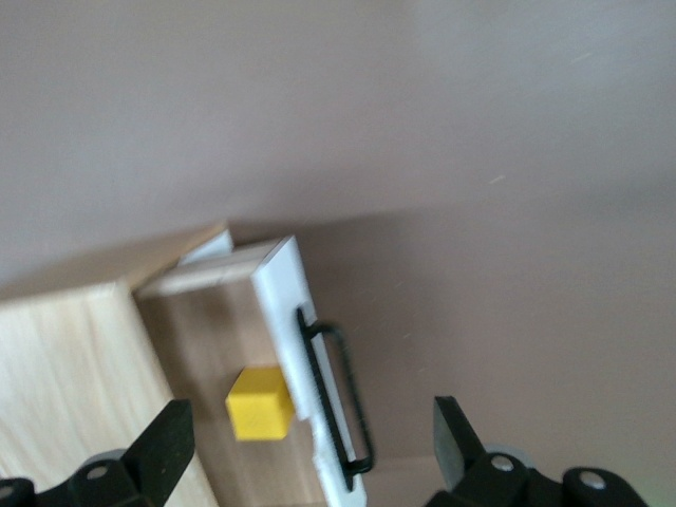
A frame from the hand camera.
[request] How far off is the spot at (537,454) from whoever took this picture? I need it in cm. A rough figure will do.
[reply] It's roughly 55 cm from the lens.
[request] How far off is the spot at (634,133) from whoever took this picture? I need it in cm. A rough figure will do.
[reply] It's roughly 41 cm from the lens.
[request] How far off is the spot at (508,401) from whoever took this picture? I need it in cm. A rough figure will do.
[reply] It's roughly 53 cm from the lens.
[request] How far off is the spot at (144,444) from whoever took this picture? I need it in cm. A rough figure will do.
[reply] It's roughly 12 cm from the lens.
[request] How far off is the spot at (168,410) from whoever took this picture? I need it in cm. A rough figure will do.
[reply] It's roughly 13 cm from the lens.
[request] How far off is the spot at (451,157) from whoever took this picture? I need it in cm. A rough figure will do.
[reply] It's roughly 45 cm from the lens.
